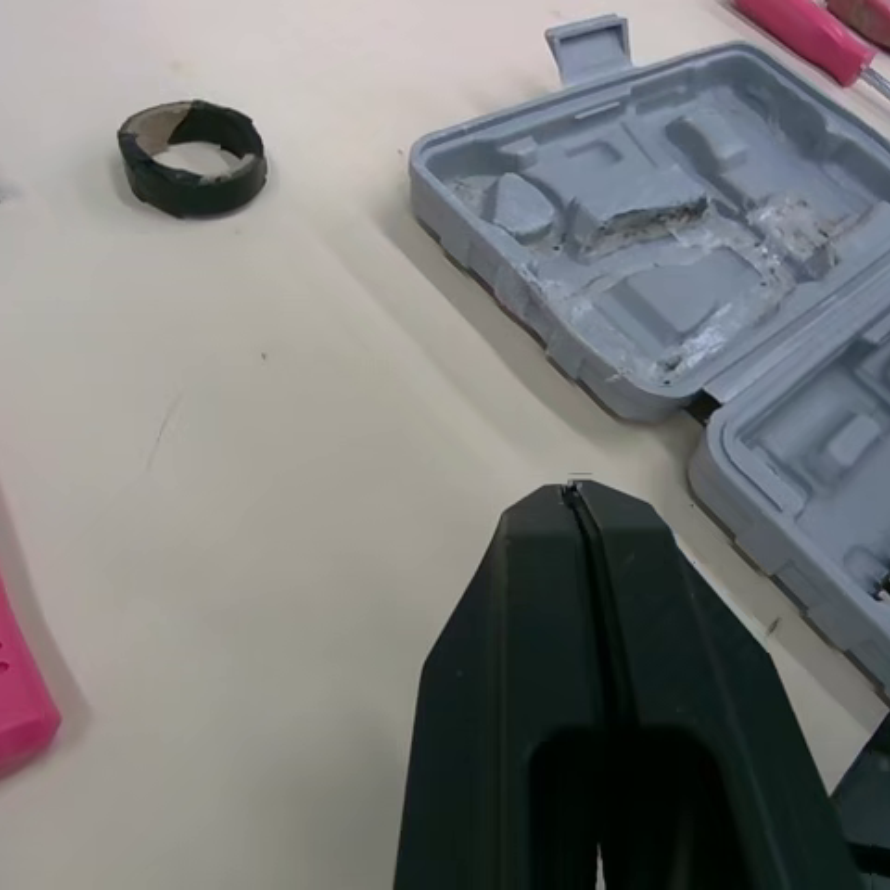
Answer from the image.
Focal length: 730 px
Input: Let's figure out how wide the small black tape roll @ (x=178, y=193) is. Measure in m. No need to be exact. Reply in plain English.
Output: The width of the small black tape roll @ (x=178, y=193) is 0.04 m.
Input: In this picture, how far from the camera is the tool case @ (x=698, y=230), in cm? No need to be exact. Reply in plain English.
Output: The tool case @ (x=698, y=230) sits 26 cm from the camera.
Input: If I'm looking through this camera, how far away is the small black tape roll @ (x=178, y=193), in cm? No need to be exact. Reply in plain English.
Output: Seen from the camera, the small black tape roll @ (x=178, y=193) lies at a depth of 21 cm.
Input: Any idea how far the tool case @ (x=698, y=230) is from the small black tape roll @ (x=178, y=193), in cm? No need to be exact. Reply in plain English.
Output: The direct distance between the tool case @ (x=698, y=230) and the small black tape roll @ (x=178, y=193) works out to 17 cm.
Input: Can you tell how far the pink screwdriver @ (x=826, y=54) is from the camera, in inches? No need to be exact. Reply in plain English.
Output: Looking through the camera, the pink screwdriver @ (x=826, y=54) is about 15 in away.
